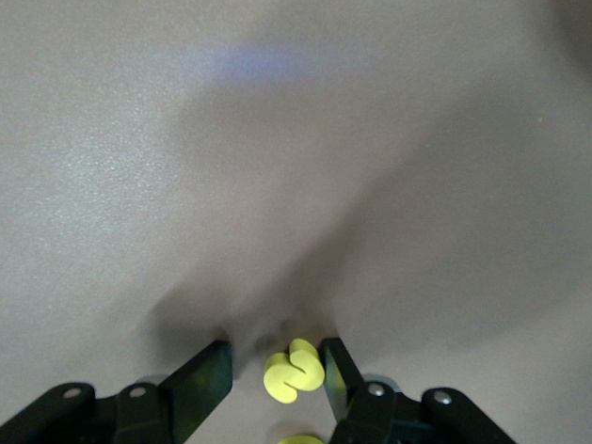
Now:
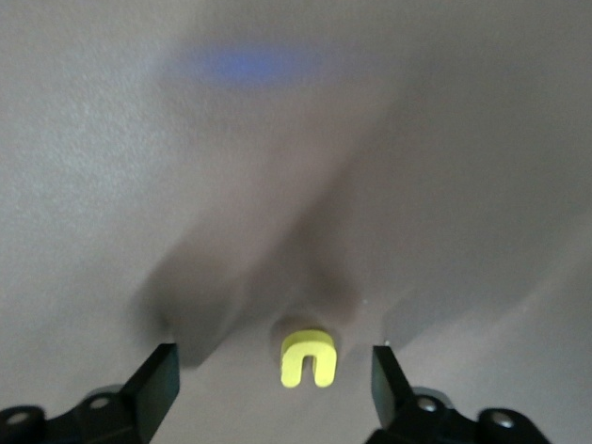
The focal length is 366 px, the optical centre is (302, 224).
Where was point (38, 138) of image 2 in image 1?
[77, 249]
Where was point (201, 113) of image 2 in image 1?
[227, 240]
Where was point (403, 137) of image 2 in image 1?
[405, 273]
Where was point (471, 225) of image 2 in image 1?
[462, 351]
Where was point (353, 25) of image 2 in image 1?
[369, 179]
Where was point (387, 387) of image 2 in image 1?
on the gripper
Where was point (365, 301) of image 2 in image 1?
hidden
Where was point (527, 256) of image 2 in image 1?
[514, 382]
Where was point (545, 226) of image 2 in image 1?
[531, 357]
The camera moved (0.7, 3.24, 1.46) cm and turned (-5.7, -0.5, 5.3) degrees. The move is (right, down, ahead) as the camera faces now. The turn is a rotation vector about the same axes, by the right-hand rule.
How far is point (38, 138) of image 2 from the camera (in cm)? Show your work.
In image 1: (77, 249)
Lens distortion: small
Without the rotation = (77, 249) rotated by (5.7, 0.5, -5.3) degrees = (84, 233)
Disparity in y = 233 - 138 = 95 px
Pixels from centre = 233 - 224 = 9 px
Depth = (focal length * move down - pixels from centre * move ahead) / disparity = (366 * 3.24 - 9 * 1.46) / 95 = (1185.84 - 13.14) / 95 = 1172.7 / 95 = 12.3 cm
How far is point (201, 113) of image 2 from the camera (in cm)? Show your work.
In image 1: (227, 240)
Lens distortion: small
Without the rotation = (227, 240) rotated by (5.7, 0.5, -5.3) degrees = (230, 210)
Disparity in y = 210 - 113 = 97 px
Pixels from centre = 210 - 224 = -14 px
Depth = (focal length * move down - pixels from centre * move ahead) / disparity = (366 * 3.24 - (-14) * 1.46) / 97 = (1185.84 - (-20.44)) / 97 = 1206.28 / 97 = 12.4 cm
